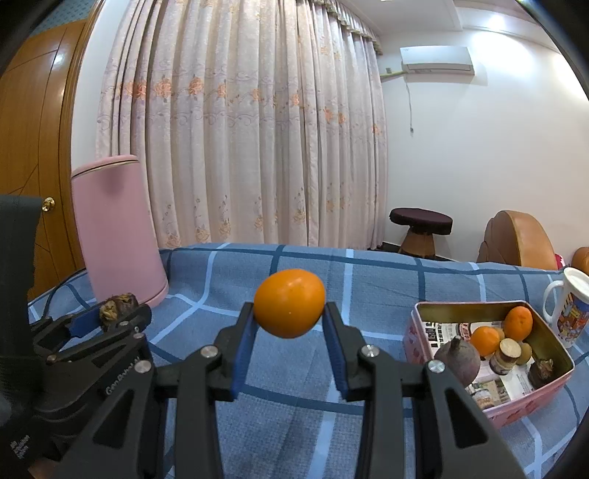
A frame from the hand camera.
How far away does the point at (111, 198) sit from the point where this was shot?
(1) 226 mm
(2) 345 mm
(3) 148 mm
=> (1) 226 mm
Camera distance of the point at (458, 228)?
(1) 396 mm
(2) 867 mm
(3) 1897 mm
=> (3) 1897 mm
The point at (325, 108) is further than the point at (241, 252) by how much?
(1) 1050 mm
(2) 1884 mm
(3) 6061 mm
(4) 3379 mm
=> (1) 1050 mm
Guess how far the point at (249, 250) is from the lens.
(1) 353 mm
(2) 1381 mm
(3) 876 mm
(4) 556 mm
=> (1) 353 mm
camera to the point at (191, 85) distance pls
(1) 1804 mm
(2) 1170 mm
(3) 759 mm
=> (3) 759 mm
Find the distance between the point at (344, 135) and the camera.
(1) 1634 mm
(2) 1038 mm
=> (1) 1634 mm
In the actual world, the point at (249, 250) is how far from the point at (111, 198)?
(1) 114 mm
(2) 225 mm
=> (2) 225 mm
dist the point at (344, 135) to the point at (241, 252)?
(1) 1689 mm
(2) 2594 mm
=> (1) 1689 mm
